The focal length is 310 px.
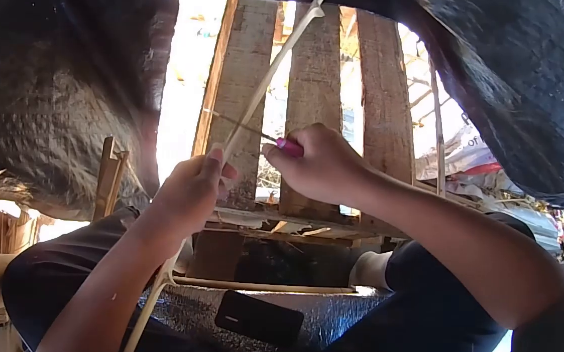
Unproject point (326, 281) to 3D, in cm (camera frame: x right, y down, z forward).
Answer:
(11.9, 27.2, 76.3)

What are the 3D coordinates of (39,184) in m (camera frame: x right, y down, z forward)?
(-0.438, 0.005, 0.435)

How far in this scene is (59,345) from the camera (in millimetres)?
206

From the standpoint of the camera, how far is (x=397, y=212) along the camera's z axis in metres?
0.274

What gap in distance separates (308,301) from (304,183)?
0.350 metres

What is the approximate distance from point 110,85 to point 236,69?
0.467 m

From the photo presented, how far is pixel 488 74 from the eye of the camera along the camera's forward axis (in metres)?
0.498

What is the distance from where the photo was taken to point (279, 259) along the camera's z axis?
2.517 feet

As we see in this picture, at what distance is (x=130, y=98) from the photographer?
2.521 ft

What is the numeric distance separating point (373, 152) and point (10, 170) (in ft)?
1.937

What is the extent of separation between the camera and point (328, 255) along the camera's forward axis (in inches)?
30.96

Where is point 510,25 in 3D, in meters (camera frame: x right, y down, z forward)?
(0.337, -0.225, 0.315)

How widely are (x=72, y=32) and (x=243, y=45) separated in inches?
19.23

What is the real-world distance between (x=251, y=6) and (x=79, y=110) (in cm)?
41.4

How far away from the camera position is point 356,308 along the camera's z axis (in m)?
0.564

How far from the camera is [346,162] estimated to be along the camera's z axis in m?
0.296

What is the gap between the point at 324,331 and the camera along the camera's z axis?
54.1 cm
